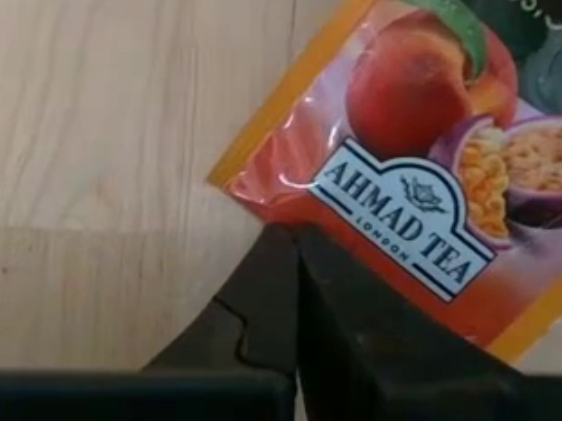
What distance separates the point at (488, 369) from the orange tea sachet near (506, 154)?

4.2 cm.

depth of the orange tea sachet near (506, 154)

9.7 cm.

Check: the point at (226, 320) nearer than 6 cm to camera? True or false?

False.

